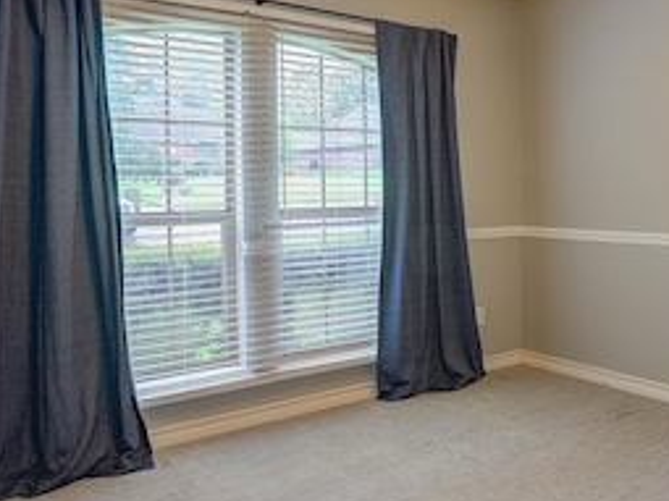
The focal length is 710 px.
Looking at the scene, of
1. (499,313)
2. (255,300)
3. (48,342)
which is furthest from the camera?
(499,313)

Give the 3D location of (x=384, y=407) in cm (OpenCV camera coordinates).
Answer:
(30, 83, 387)

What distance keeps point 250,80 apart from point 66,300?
130cm

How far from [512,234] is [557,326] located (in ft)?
2.16

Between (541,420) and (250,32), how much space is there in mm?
2413

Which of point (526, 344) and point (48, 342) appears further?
point (526, 344)

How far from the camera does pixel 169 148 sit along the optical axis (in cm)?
349

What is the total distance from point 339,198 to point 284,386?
1.03 m

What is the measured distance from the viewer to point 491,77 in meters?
4.35

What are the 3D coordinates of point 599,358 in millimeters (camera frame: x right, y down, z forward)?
(1588, 644, 4034)

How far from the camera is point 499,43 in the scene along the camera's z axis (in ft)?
14.3

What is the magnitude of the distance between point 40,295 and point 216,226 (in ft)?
2.62

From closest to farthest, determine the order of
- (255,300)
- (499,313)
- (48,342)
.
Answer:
(48,342) → (255,300) → (499,313)

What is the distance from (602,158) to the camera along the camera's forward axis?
3905mm

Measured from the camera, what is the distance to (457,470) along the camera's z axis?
9.67 feet

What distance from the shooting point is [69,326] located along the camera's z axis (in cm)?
320

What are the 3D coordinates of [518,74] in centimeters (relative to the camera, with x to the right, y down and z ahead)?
(122, -116, 444)

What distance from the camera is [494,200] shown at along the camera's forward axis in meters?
4.42

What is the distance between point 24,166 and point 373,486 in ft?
6.17

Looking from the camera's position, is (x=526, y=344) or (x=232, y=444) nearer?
(x=232, y=444)

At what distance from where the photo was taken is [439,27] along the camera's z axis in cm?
413

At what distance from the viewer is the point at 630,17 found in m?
3.63

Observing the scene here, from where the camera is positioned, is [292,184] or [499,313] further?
[499,313]
